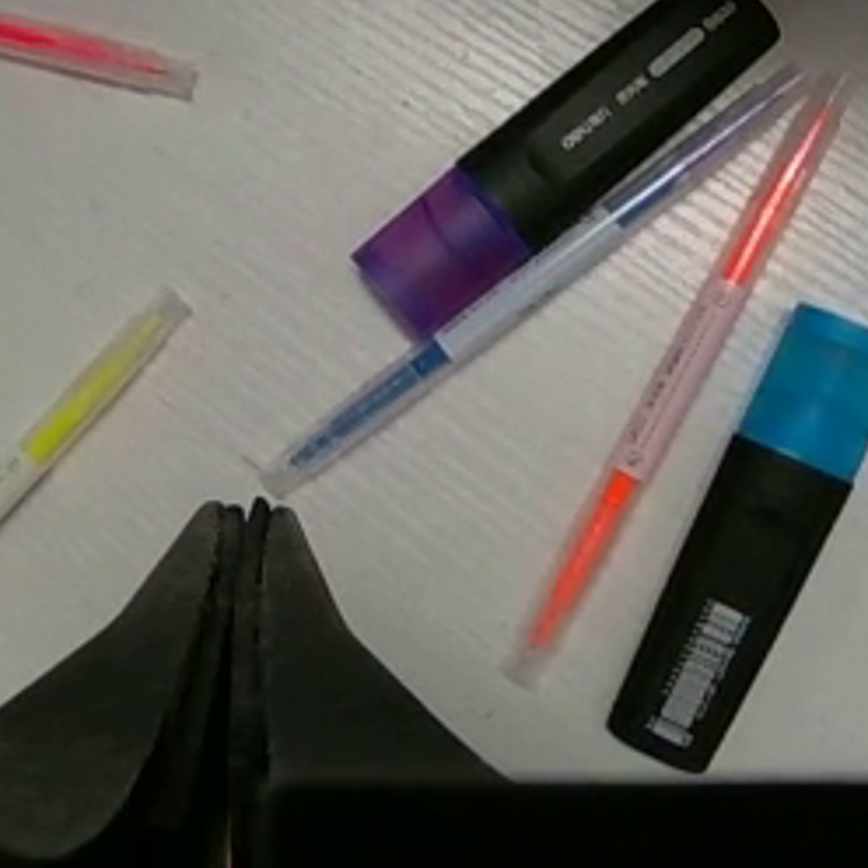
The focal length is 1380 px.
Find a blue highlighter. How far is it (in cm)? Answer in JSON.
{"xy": [764, 533], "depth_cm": 29.6}
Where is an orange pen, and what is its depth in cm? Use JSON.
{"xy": [687, 362], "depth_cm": 30.6}
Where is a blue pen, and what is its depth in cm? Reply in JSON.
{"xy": [530, 278], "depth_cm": 31.2}
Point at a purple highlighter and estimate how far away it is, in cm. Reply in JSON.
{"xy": [568, 148], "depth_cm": 30.3}
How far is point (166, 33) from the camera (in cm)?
33.5
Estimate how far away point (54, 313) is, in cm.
34.0
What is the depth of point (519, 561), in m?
0.319
